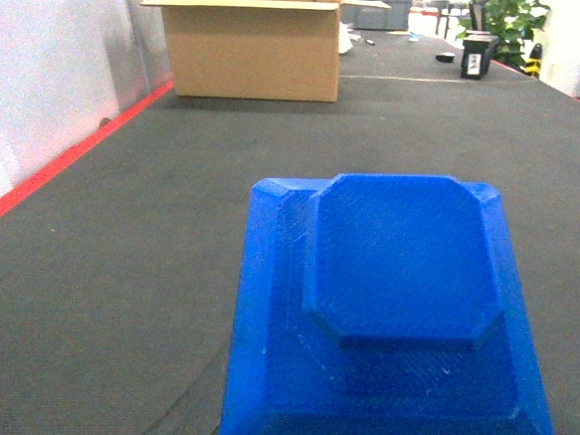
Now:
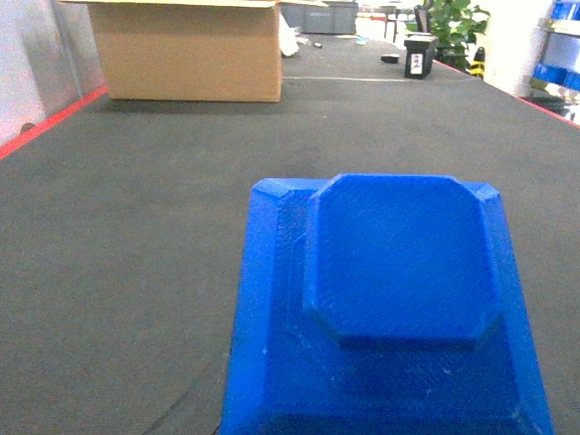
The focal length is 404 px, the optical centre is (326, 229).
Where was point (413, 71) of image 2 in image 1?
[470, 71]
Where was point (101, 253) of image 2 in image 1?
[181, 246]
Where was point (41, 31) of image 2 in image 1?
[118, 31]
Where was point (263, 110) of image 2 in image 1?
[320, 110]
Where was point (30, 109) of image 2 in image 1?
[107, 105]
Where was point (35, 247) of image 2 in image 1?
[122, 237]
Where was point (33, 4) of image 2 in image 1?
[112, 7]
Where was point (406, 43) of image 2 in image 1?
[464, 42]
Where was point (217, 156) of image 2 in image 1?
[279, 155]
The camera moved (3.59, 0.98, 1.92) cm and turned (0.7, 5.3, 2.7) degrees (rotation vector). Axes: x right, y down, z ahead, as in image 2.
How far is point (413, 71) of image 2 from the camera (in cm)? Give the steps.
Match in image 1: (470, 71)
Lens distortion: small
Corrected for the turn = (470, 71) rotated by (-0.7, -5.3, -2.7) degrees = (421, 75)
Shift in x = 421 − 413 = 8 px, too small to triangulate
Estimated depth ≈ 154.0 cm
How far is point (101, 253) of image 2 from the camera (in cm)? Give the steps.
Match in image 1: (181, 246)
Lens distortion: small
Corrected for the turn = (181, 246) rotated by (-0.7, -5.3, -2.7) degrees = (138, 260)
Shift in x = 138 − 101 = 37 px
Pixels from centre = 138 − 326 = -188 px
Depth = (focal length × move right − pixels from centre × move ahead) ÷ shift = (404 × 3.59 − (-188) × 1.92) ÷ 37 = (1450.36 − (-360.96)) ÷ 37 = 1811.32 ÷ 37 = 49.0 cm
